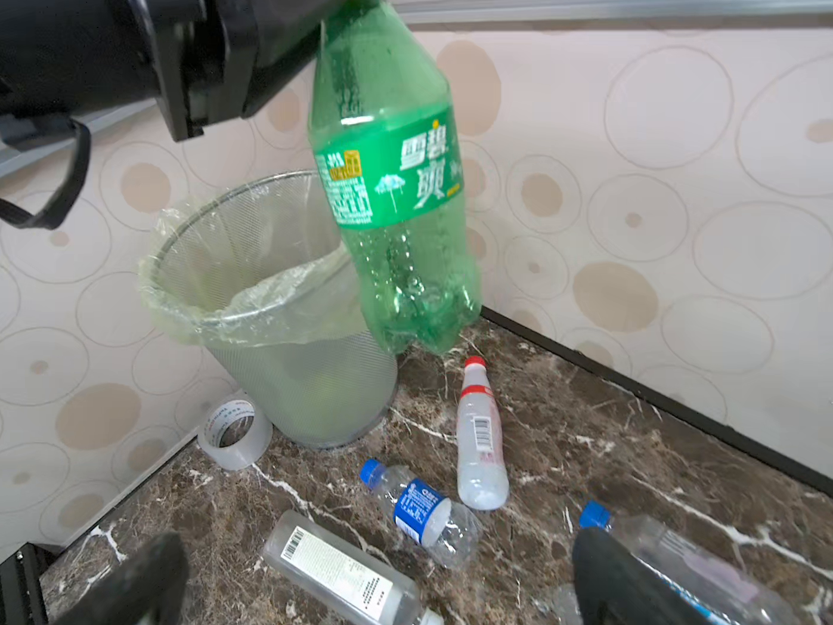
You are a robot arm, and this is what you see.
**Suppose the photo is turned upside down. Does the white-label bottle at (484, 486) end up nearer the top than the green-labelled bottle at (381, 126)?**
Yes.

**Is it true that the green-labelled bottle at (381, 126) is closer to the camera than the white-label bottle at (484, 486)?**
Yes.

**Does reaching the white-label bottle at (484, 486) with the camera take a longer move than reaching the green-labelled bottle at (381, 126)?**
Yes.

